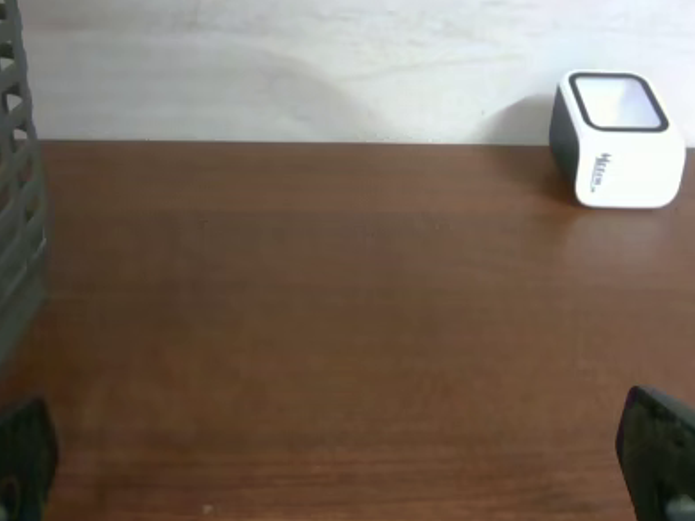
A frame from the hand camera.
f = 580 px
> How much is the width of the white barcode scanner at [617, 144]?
11.7 centimeters
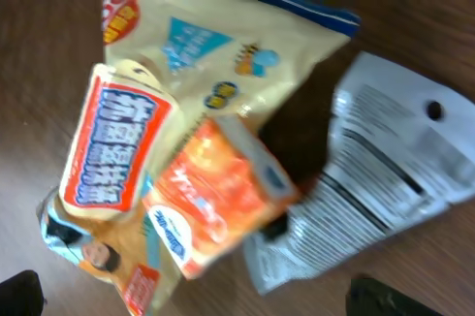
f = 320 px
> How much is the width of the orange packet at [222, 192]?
4.9 centimeters
